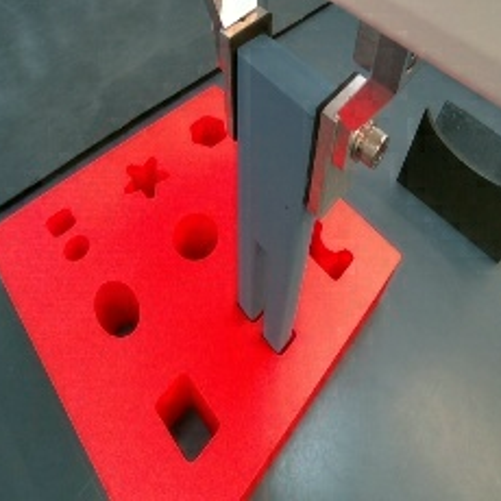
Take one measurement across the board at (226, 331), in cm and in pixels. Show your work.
True size ≈ 23.0 cm
Endpoints: (110, 148), (289, 431)
Size in pixels = √((289 - 110)² + (431 - 148)²) = 335 px
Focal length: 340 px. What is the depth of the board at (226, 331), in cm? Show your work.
Distance from the camera = focal length · true size / size in pixels = 340 · 23.0 / 335 = 23.3 cm
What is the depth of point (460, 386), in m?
0.271
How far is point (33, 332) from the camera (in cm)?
21.6
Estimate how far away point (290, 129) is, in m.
0.122
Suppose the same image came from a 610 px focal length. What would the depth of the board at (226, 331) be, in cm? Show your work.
Distance from the camera = focal length · true size / size in pixels = 610 · 23.0 / 335 = 41.9 cm
